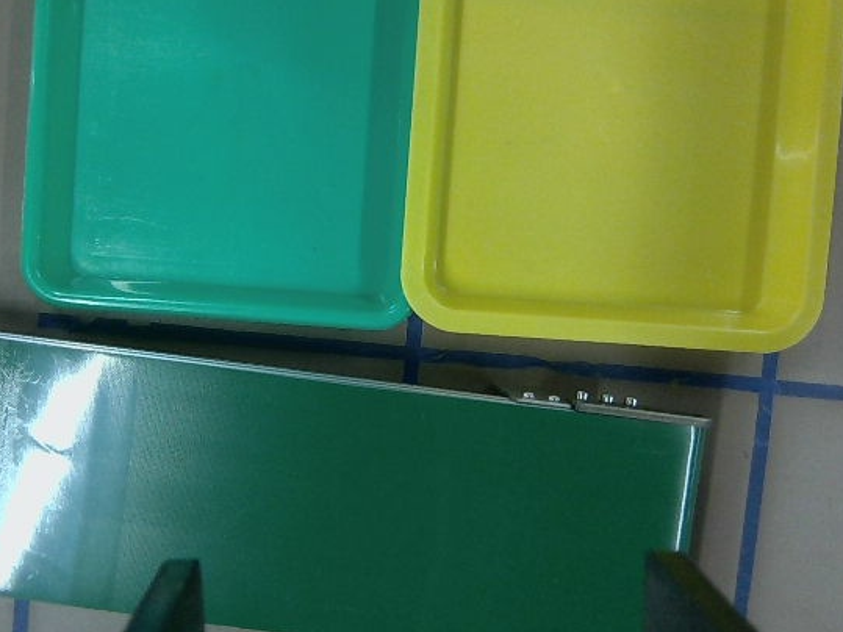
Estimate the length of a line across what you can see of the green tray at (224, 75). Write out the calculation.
Real size ≈ 23.8 cm
Edges: (31, 117), (409, 132)
Size in the image = √((409 − 31)² + (132 − 117)²) = 378 px
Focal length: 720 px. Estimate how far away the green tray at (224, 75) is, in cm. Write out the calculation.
Distance = focal length × real size / size in the image = 720 × 23.8 / 378 = 45.3 cm
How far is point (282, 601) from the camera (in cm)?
41.7
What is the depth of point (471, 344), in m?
0.483
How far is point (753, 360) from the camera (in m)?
0.483
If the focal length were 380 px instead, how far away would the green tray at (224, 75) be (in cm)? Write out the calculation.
Distance = focal length × real size / size in the image = 380 × 23.8 / 378 = 23.9 cm
